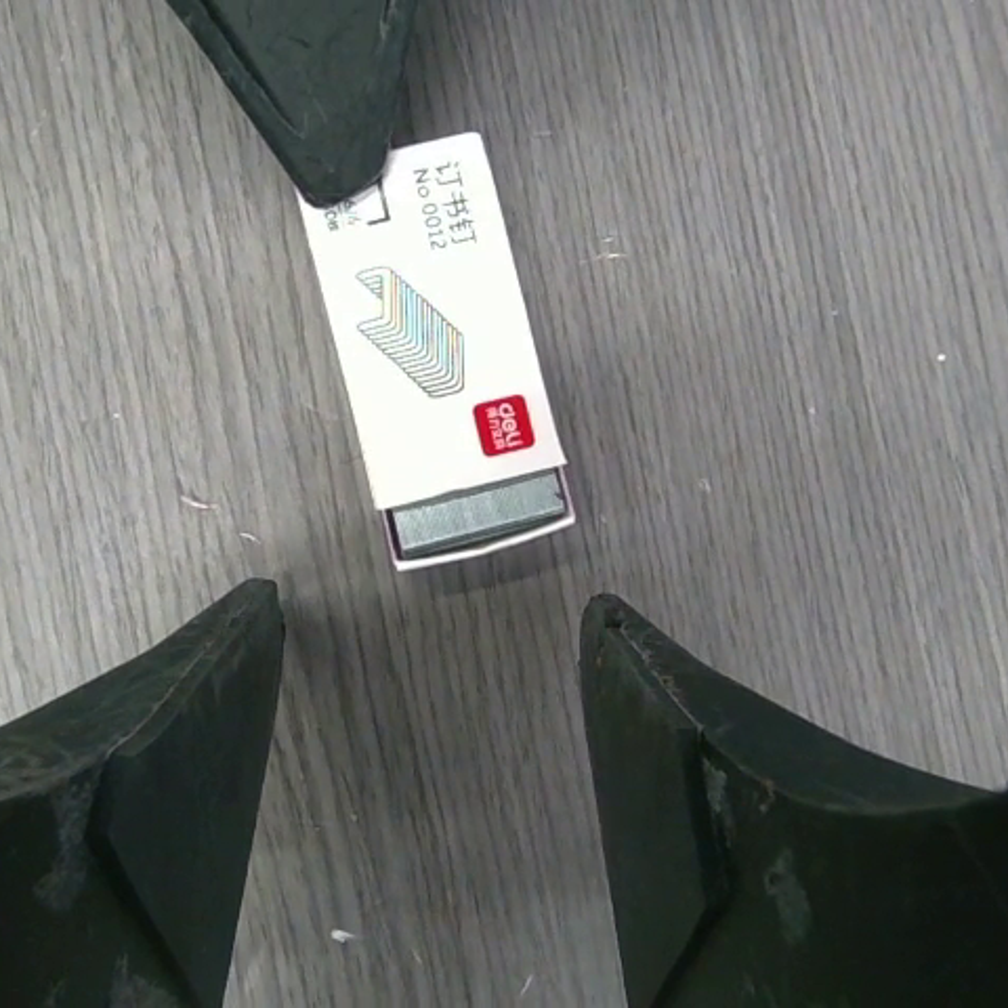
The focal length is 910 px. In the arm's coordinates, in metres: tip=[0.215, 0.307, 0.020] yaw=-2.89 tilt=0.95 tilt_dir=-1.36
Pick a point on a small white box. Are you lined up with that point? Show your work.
Small white box: pixel (423, 299)
Going straight down, the gripper lands at: (423, 607)
Gap right in the image ~ -0.001 m
Gap up in the image ~ 0.049 m
Image right, in the arm's axes = (cos(yaw), sin(yaw)) = (cos(-2.89), sin(-2.89)) = (-0.969, -0.249)
Image up, in the arm's axes = (-sin(yaw), cos(yaw)) = (0.249, -0.969)
Move = gap right * image right + gap up * image up = -0.001 * (-0.969, -0.249) + 0.049 * (0.249, -0.969) = (0.013, -0.047) m
New position = tip + move = (0.215, 0.307) + (0.013, -0.047) = (0.228, 0.260) m
Distance to move = sqrt(0.013**2 + (-0.047)**2) = 0.049 m
Lined up (within 0.02 m)? 0.049 >= 0.02, so no
